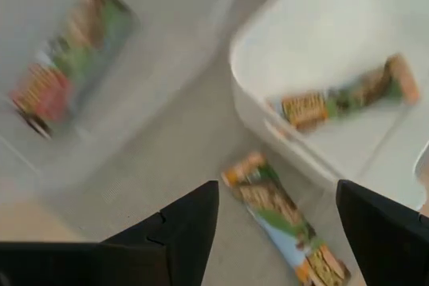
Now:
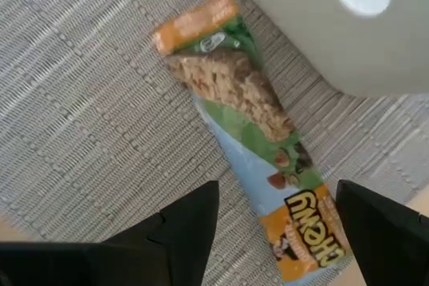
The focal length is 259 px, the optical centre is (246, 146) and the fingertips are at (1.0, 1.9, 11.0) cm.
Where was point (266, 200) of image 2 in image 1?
[297, 259]
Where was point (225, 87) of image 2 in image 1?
[265, 200]
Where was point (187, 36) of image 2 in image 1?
[240, 174]
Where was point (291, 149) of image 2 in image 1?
[305, 228]
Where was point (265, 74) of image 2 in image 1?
[283, 189]
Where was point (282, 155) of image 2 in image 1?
[300, 232]
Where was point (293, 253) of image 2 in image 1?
[314, 285]
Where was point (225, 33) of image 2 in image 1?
[260, 171]
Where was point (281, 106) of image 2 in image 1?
[295, 205]
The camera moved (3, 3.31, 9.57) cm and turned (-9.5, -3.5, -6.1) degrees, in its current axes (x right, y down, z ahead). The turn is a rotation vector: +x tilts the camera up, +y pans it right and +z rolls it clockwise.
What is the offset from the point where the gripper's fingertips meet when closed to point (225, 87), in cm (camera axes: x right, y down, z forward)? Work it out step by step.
Match in image 1: (265, 200)
Lens distortion: small
Corrected for the turn = (265, 200) rotated by (9.5, 3.5, 6.1) degrees = (277, 159)
Shift in y = 159 - 87 = 72 px
Pixels from centre = 159 - 146 = 13 px
Depth = (focal length × move down - pixels from centre × move ahead) / shift = (259 × 3.31 - 13 × 9.57) / 72 = (857.29 - 124.41) / 72 = 732.88 / 72 = 10.2 cm
Right of the camera = (x - centre x) × depth / focal length = (225 - 246) × 10.2 / 259 = -0.8 cm
Down from the camera = (y - centre y) × depth / focal length = (87 - 146) × 10.2 / 259 = -2.3 cm
From the fingertips = (right, down, depth) - fingertips = (-0.8, -2.3, 10.2) - (1.0, 1.9, 11.0) = (-1.8, -4.2, -0.8) cm
Between the fingers? no
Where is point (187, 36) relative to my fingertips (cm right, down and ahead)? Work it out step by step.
Match in image 1: (240, 174)
Lens distortion: small
Corrected for the turn = (240, 174) rotated by (9.5, 3.5, 6.1) degrees = (255, 131)
Shift in y = 131 - 36 = 95 px
Pixels from centre = 131 - 146 = -15 px
Depth = (focal length × move down - pixels from centre × move ahead) / shift = (259 × 3.31 - (-15) × 9.57) / 95 = (857.29 - (-143.55)) / 95 = 1000.84 / 95 = 10.5 cm
Right of the camera = (x - centre x) × depth / focal length = (187 - 246) × 10.5 / 259 = -2.4 cm
Down from the camera = (y - centre y) × depth / focal length = (36 - 146) × 10.5 / 259 = -4.5 cm
From the fingertips = (right, down, depth) - fingertips = (-2.4, -4.5, 10.5) - (1.0, 1.9, 11.0) = (-3.4, -6.4, -0.5) cm
Between the fingers? no
